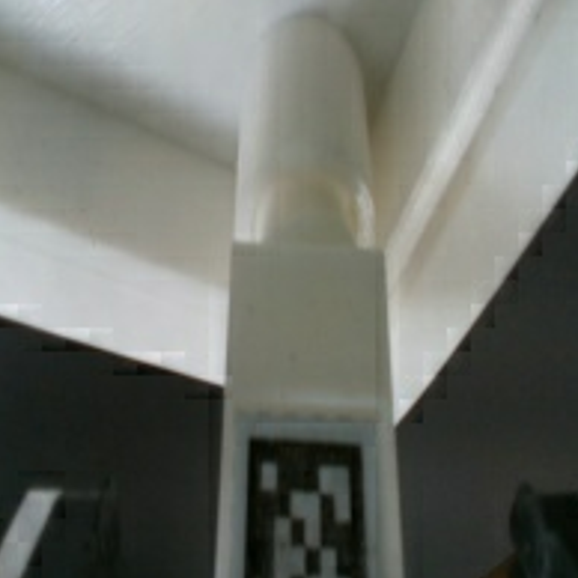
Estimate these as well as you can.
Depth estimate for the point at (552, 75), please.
3.5 inches

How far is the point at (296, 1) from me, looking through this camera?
4.4 inches

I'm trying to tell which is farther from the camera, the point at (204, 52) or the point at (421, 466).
The point at (421, 466)

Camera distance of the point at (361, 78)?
4.7 inches

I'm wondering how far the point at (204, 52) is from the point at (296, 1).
1.0 inches

